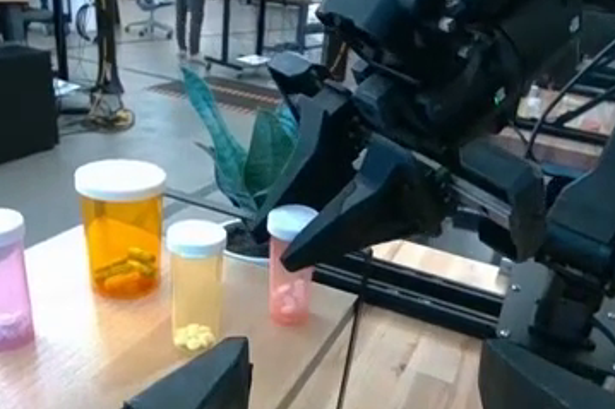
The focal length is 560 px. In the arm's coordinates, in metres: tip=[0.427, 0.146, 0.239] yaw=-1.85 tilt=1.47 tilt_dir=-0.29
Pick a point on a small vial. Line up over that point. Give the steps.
Small vial: at (194, 237)
Where the gripper would land: below the picture
Error right in the picture ~ -0.065 m
Error up in the picture ~ 0.144 m
Picture right, in the arm's axes = (cos(yaw), sin(yaw)) = (cos(-1.85), sin(-1.85)) = (-0.276, -0.961)
Picture up, in the arm's axes = (-sin(yaw), cos(yaw)) = (0.961, -0.276)
Move = error right * picture right + error up * picture up = -0.065 * (-0.276, -0.961) + 0.144 * (0.961, -0.276) = (0.156, 0.023) m
Goal = tip + move = (0.427, 0.146) + (0.156, 0.023) = (0.583, 0.169) m
Length of the move = sqrt(0.156**2 + 0.023**2) = 0.158 m
Lined up already (within 0.02 m)? 0.158 >= 0.02, so no
